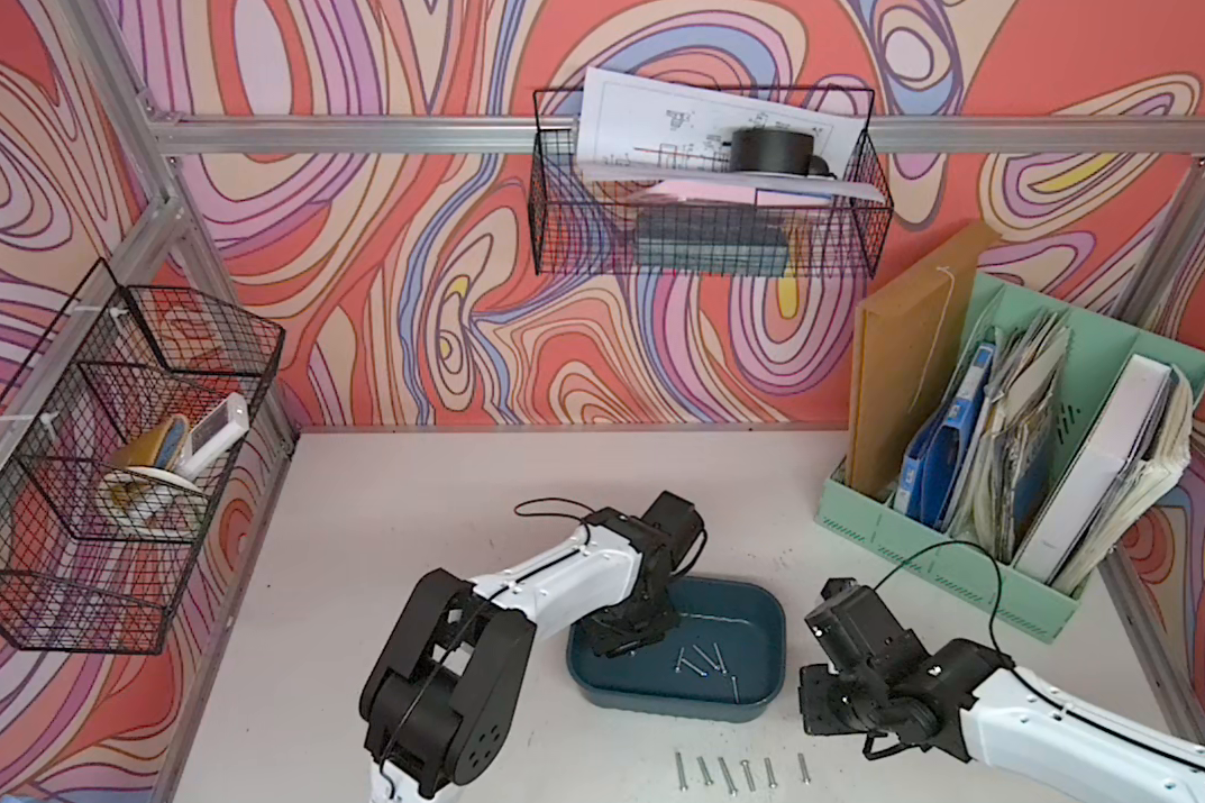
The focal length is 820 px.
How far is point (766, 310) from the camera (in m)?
1.118
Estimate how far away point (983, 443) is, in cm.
94.5
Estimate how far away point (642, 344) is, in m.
1.164
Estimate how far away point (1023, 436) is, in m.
0.913
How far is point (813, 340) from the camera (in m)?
1.157
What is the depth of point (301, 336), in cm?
113.5
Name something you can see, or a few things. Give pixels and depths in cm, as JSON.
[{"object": "green file organizer box", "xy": [1015, 448], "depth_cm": 91.0}, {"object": "brown cardboard folder", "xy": [903, 336], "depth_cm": 88.6}, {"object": "white binder", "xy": [1130, 416], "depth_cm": 87.3}, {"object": "stack of papers in organizer", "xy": [1027, 353], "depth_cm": 95.0}, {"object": "blue folder", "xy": [931, 470], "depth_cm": 99.4}]
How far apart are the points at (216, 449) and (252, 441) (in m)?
0.472
